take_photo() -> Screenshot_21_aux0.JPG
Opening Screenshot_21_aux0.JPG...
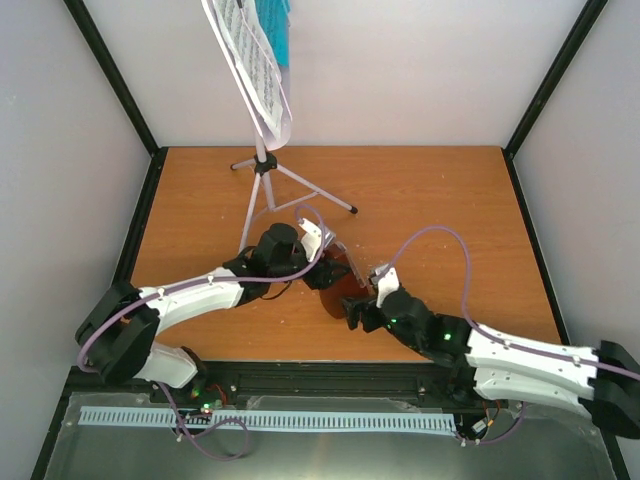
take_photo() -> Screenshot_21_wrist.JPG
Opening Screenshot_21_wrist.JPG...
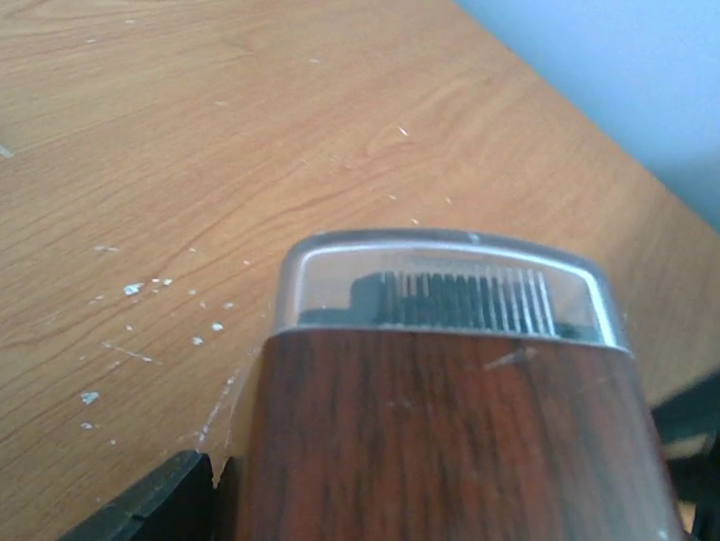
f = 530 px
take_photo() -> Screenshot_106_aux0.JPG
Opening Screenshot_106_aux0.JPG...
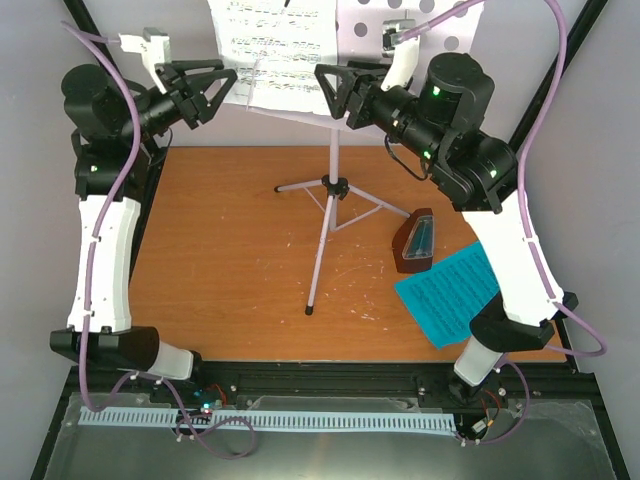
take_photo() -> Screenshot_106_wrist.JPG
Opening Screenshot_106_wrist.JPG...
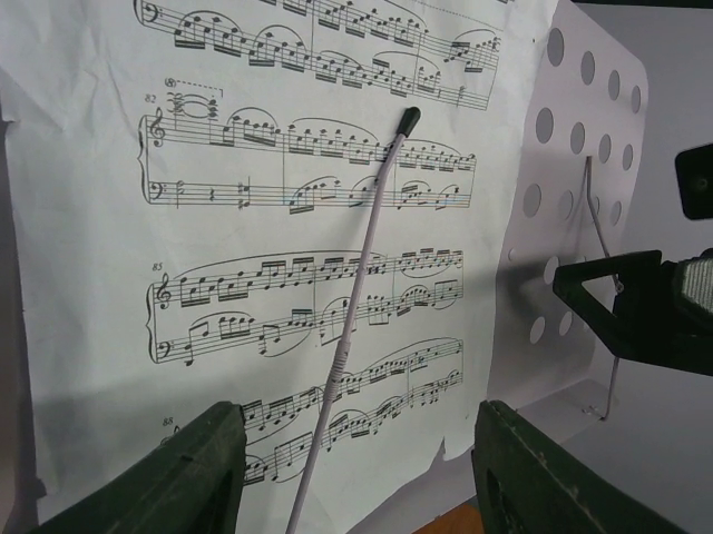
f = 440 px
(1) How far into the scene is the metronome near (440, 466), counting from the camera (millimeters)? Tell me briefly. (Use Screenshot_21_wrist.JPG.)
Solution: About 59 millimeters from the camera.
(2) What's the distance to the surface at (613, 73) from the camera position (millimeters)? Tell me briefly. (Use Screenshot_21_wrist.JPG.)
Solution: The depth is 557 millimeters.
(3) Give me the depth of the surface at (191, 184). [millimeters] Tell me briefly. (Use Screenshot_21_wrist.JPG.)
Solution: 303 millimeters, roughly.
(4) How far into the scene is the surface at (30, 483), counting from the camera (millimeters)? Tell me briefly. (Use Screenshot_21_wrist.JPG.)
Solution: The depth is 195 millimeters.
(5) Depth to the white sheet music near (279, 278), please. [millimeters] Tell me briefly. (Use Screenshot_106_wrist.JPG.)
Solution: 153 millimeters.
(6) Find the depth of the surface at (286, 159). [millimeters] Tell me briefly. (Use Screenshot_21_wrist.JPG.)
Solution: Depth: 345 millimeters.
